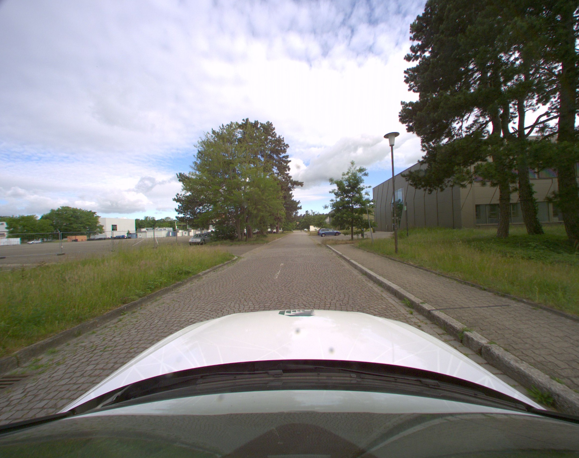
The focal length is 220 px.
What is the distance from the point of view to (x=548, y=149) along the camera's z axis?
7.39 meters

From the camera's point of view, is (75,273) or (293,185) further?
(293,185)

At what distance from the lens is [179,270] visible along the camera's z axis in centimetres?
776

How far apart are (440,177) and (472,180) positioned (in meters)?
2.60

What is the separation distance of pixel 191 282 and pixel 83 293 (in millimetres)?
3084

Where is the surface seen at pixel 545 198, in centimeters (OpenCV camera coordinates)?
(963, -112, 829)

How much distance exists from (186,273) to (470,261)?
931 centimetres

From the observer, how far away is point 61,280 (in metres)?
5.34

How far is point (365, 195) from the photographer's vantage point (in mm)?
19104

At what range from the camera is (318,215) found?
52.8 meters

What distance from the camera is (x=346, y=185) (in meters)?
20.6

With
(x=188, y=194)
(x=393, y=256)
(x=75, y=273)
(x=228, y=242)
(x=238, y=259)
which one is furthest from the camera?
(x=188, y=194)

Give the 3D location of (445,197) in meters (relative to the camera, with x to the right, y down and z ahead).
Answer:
(17.91, -3.56, 25.59)

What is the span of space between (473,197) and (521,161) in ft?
61.2

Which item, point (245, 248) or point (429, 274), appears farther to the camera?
point (245, 248)

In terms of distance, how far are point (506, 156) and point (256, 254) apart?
42.7 ft

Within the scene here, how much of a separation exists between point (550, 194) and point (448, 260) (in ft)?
18.7

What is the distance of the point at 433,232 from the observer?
21.8 metres

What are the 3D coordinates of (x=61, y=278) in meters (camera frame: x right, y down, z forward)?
(-6.01, 1.29, 5.62)

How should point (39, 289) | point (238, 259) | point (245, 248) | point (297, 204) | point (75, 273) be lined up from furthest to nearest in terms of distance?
1. point (297, 204)
2. point (245, 248)
3. point (238, 259)
4. point (75, 273)
5. point (39, 289)

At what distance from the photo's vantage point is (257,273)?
767cm

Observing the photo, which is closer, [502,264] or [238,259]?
[502,264]

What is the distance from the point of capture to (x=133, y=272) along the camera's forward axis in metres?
6.24
